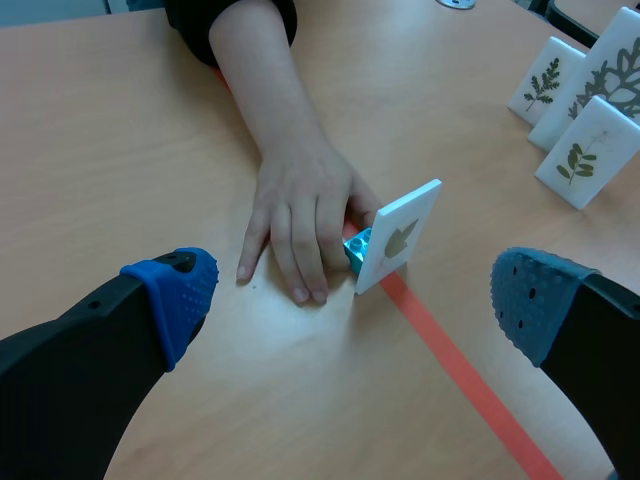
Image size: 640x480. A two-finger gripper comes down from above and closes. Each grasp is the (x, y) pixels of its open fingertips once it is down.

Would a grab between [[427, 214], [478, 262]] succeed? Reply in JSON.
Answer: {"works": false, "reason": "finger_hits_object"}

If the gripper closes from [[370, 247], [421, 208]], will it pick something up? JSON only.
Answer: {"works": false, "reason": "too_narrow"}

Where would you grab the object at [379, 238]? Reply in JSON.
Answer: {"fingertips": [[358, 214], [436, 239]]}

